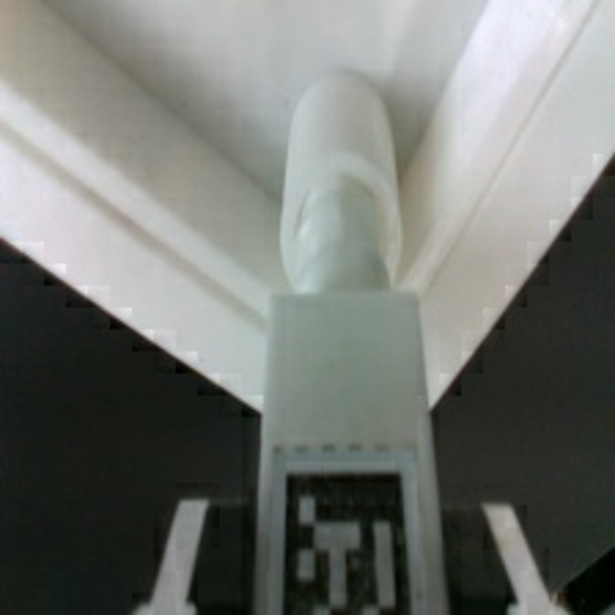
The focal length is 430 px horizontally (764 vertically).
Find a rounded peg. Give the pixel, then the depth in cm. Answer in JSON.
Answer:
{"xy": [344, 179], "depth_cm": 9.9}

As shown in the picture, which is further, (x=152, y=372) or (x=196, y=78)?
(x=152, y=372)

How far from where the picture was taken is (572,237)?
148 millimetres

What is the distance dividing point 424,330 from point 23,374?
0.172 m

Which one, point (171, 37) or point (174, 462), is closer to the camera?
point (171, 37)

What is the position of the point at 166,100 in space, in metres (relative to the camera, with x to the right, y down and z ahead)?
(-0.045, -0.035, 0.133)

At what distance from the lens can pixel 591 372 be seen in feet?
0.568

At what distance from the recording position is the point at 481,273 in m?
0.120

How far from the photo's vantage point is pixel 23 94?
0.108 m

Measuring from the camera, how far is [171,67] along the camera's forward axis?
0.424 feet

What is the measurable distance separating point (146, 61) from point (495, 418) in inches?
6.13

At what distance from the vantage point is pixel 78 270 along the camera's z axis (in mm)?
127

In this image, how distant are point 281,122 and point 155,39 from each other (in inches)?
1.52

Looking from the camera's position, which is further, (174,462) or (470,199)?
(174,462)

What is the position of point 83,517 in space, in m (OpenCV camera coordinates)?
(-0.123, 0.065, 0.235)

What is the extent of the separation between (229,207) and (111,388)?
0.094m

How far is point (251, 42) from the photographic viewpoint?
0.125 meters

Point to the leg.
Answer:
[344, 372]

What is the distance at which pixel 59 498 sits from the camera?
0.229 meters
